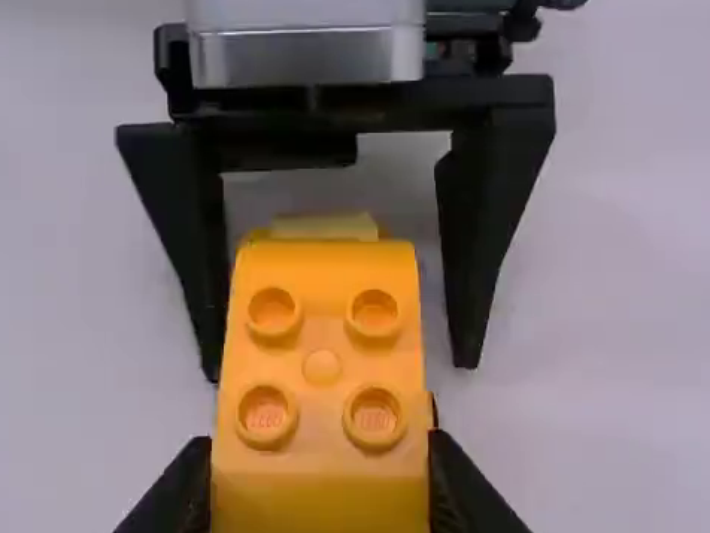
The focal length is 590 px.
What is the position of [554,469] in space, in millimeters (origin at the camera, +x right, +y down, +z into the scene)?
(61, 62, 184)

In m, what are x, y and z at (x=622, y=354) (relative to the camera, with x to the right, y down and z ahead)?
(0.092, 0.030, 0.207)

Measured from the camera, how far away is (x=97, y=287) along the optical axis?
0.204 meters

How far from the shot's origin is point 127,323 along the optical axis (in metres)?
0.197

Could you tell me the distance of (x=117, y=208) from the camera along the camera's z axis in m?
0.222

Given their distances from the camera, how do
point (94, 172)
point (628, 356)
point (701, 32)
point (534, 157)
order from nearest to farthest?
point (534, 157), point (628, 356), point (94, 172), point (701, 32)

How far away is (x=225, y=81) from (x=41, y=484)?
132 millimetres

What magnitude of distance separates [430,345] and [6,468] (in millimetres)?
138

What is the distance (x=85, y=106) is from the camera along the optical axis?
0.250m

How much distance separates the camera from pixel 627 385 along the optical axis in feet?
0.659

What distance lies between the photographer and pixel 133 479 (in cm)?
17.1

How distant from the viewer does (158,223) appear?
6.30 inches

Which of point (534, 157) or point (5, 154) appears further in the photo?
point (5, 154)

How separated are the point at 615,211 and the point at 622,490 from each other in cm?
11.1

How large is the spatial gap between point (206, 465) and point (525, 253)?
172 millimetres

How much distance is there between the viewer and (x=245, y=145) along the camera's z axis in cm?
18.9

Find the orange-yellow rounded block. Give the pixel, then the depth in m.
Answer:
[319, 368], 0.092 m

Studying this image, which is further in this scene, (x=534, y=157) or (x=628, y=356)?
(x=628, y=356)
